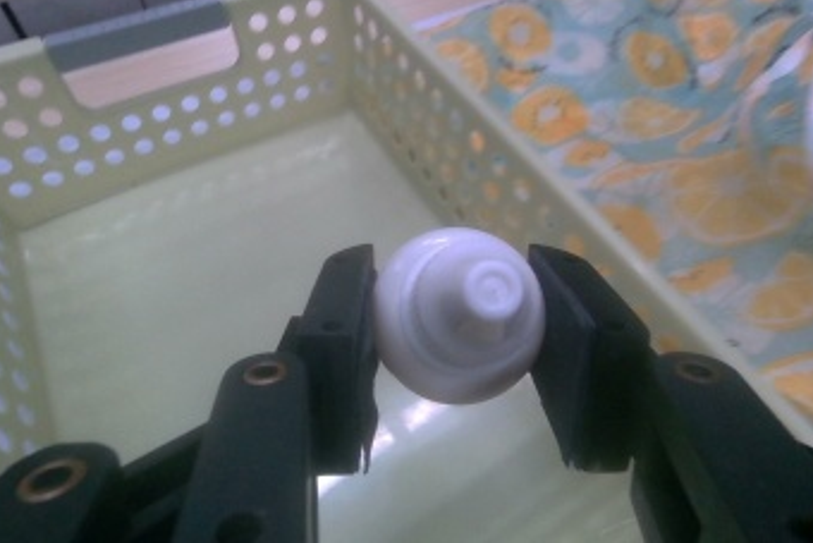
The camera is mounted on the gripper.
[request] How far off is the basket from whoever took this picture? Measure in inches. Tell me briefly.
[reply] 10.8 inches.
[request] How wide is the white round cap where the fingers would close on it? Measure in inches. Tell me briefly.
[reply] 1.1 inches or so.
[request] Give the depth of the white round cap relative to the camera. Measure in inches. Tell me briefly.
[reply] Its depth is about 3.2 inches.
